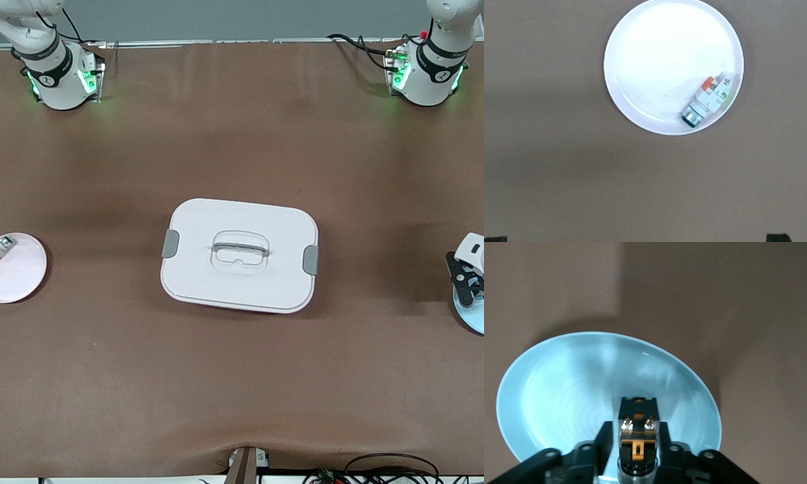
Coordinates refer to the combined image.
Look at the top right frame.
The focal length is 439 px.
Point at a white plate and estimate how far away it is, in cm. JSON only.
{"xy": [664, 53], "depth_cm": 59.1}
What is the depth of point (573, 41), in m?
0.590
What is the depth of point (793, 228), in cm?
62.7
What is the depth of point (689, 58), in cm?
59.2
